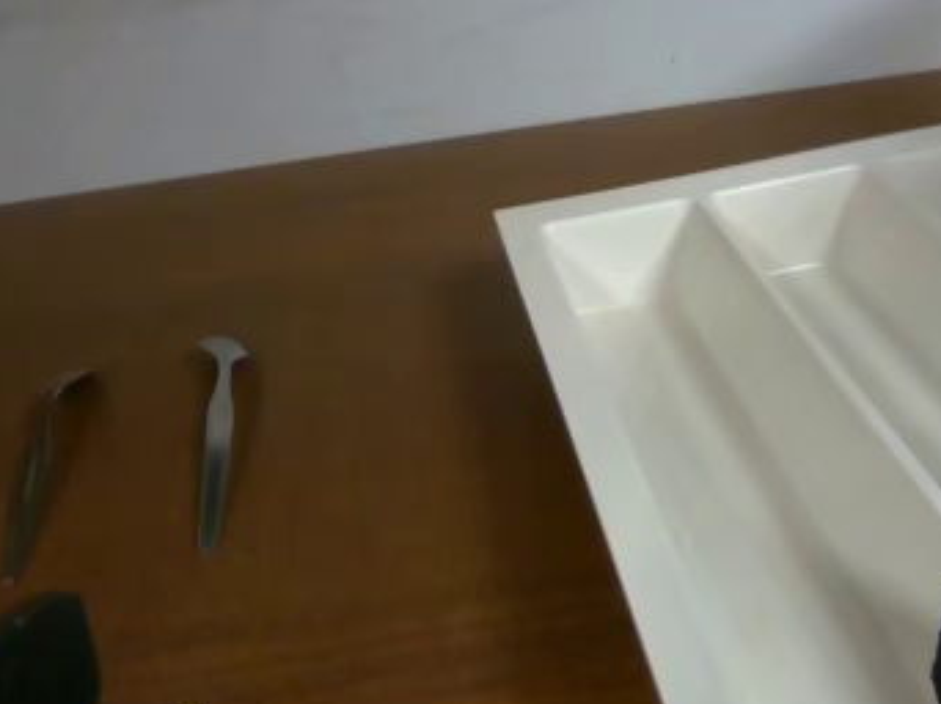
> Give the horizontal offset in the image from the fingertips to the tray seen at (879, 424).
right: 109 mm
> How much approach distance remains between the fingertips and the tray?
~159 mm
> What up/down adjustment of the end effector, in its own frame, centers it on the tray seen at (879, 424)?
down: 76 mm
